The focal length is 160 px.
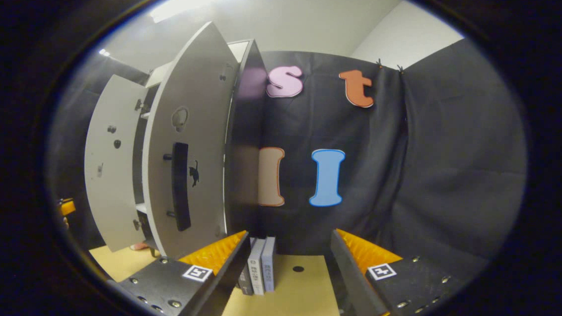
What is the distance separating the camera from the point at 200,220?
29.9cm

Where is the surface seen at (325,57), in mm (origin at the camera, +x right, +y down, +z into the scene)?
(254, -696, 751)

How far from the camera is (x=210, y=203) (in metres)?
0.352

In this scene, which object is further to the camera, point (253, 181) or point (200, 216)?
point (253, 181)

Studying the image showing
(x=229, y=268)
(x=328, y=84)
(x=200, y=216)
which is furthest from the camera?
(x=328, y=84)

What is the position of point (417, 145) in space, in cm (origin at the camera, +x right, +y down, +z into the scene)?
(70.8, -9.3, 60.6)

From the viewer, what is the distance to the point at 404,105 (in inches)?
27.16

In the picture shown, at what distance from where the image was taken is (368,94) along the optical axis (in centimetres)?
73.5

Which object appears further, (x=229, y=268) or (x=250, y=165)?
(x=250, y=165)

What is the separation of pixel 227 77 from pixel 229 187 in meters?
0.362

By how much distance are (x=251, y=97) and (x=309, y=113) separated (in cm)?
31.9

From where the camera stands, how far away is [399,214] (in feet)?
2.114

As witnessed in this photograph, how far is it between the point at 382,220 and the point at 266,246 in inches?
26.50

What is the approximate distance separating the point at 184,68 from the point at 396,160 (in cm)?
97.8

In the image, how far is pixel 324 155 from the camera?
0.753m

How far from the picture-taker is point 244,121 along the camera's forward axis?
516 mm

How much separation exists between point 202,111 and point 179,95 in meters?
0.084

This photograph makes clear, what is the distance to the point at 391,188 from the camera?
709 millimetres

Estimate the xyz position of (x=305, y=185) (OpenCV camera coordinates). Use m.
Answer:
(0.118, 0.152, 0.762)

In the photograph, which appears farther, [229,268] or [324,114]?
[324,114]

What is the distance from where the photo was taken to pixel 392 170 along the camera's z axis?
2.341ft

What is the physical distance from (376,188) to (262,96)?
783mm

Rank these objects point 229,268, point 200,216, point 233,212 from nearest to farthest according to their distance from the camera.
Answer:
point 229,268 < point 200,216 < point 233,212
